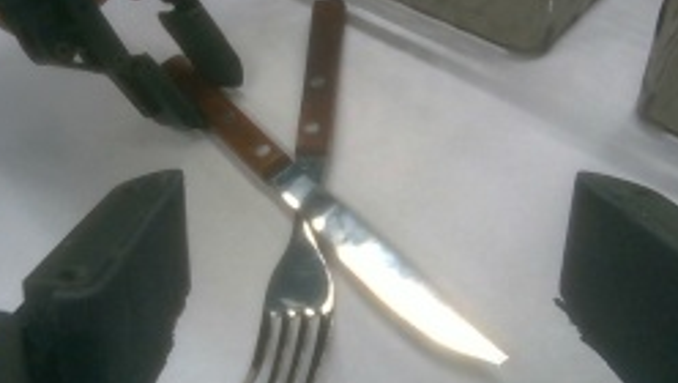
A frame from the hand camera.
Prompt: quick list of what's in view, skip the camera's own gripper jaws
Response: knife, fork, clear containers, dark robot gripper at top left

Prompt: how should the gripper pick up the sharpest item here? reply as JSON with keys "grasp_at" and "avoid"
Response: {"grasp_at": "brown handle", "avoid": "blade edge and tip"}

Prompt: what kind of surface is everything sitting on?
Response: plain white surface

Prompt: Can you tell how far the spot at (427, 190) is from the camera (inches)? Number only.
Response: 8.8

